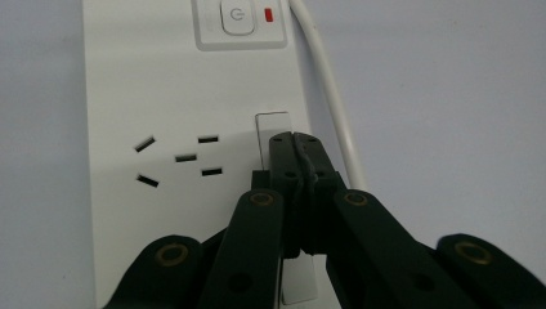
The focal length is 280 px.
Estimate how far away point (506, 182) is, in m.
0.16
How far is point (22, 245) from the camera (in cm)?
11.1
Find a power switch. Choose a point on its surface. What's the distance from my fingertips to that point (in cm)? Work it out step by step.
Where the fingertips would meet: pixel (298, 159), depth ≈ 11.2 cm
Power switch: pixel (237, 14), depth ≈ 11.7 cm
Forward = object depth − fingertip depth = 11.7 − 11.2 = 0.5 cm
Right of the fingertips ≈ -2.5 cm
Down from the fingertips ≈ -6.1 cm
Total distance = √(forward² + right² + down²) = √(0.5² + (-2.5)² + (-6.1)²) = 6.6 cm
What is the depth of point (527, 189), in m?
0.16
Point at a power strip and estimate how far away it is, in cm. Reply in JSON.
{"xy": [192, 67], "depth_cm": 11.2}
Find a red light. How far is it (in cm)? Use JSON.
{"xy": [268, 16], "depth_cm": 12.0}
